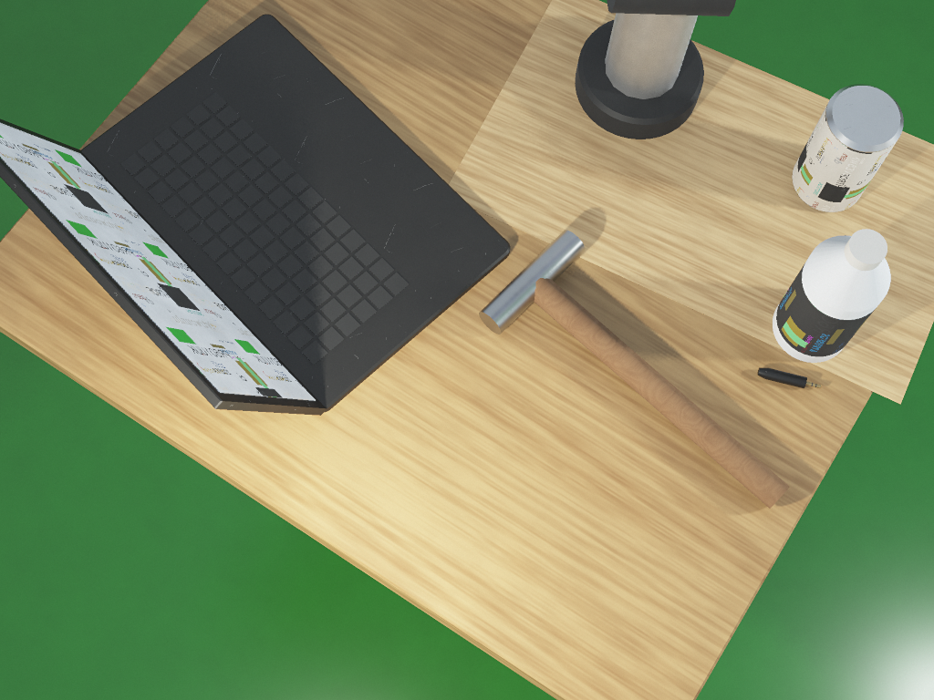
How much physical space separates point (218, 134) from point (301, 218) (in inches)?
4.53

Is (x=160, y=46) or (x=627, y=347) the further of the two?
(x=160, y=46)

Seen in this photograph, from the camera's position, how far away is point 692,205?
1276 mm

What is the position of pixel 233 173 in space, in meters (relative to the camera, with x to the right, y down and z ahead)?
(-0.211, -0.159, 1.257)

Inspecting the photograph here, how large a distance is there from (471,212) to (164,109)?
0.30 m

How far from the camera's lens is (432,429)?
46.89 inches

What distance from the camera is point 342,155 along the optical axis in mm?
1268

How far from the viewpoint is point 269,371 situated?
1.14 metres

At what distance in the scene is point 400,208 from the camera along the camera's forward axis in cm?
125.1

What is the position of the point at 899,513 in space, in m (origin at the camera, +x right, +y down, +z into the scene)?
(0.646, 0.244, 2.078)

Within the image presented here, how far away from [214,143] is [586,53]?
0.35 metres

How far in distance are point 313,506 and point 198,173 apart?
1.066ft

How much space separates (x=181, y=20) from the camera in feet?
7.67

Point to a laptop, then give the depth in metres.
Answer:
[260, 225], 1.240 metres

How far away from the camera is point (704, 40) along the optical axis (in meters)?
2.36

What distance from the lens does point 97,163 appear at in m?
1.26

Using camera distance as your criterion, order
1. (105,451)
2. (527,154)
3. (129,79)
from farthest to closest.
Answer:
(129,79)
(105,451)
(527,154)

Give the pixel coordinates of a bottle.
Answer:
(833, 295)

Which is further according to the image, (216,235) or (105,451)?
(105,451)
